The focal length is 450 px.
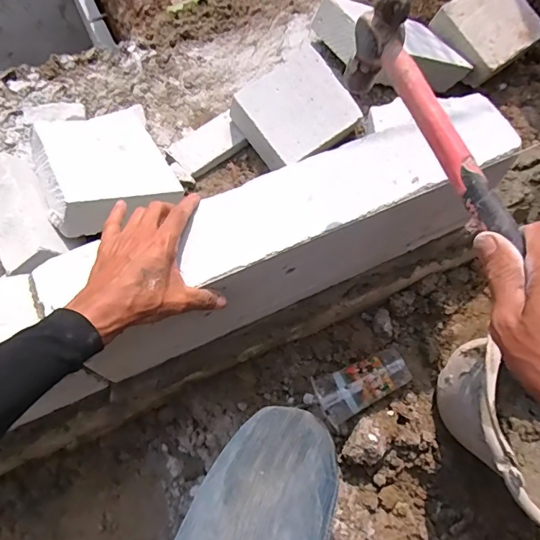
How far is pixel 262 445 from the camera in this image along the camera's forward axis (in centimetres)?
53.5

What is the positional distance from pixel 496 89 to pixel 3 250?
1084 millimetres

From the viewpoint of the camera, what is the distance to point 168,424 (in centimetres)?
72.2

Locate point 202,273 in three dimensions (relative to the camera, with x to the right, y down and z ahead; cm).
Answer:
(-7.1, 0.3, 46.9)

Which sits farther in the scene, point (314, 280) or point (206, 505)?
point (314, 280)

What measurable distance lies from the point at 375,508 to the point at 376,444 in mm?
115

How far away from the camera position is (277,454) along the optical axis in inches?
20.61

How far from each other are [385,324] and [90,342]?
0.509 meters

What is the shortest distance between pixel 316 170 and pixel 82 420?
1.529 ft

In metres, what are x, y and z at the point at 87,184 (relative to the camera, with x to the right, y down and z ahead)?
(-0.265, -0.125, 0.649)

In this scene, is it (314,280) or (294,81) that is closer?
(314,280)

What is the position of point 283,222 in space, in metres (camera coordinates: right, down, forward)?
(0.015, -0.052, 0.489)

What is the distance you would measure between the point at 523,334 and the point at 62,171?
61.8 centimetres

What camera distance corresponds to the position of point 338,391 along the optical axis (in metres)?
0.707

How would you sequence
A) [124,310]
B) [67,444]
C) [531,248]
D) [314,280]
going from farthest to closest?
[67,444] → [314,280] → [124,310] → [531,248]

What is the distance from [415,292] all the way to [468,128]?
313mm

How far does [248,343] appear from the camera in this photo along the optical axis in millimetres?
657

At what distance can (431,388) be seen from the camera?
0.755 meters

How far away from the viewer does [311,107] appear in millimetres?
788

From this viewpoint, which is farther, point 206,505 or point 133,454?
point 133,454

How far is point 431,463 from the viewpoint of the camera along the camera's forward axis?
70.8 cm

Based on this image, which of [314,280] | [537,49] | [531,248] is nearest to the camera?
[531,248]

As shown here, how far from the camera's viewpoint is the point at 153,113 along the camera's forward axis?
0.866 meters
